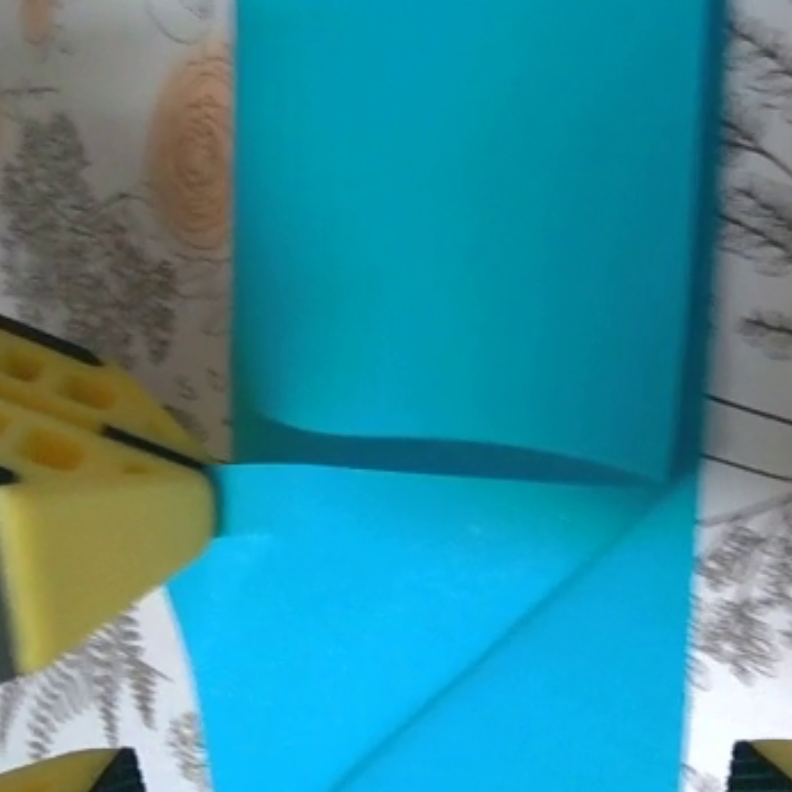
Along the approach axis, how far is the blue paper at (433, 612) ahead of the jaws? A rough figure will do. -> 6 centimetres
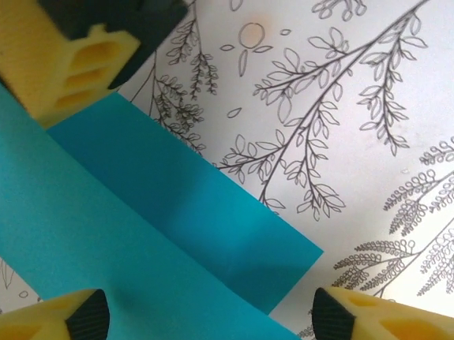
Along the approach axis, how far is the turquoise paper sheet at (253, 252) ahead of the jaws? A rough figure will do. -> 2 centimetres
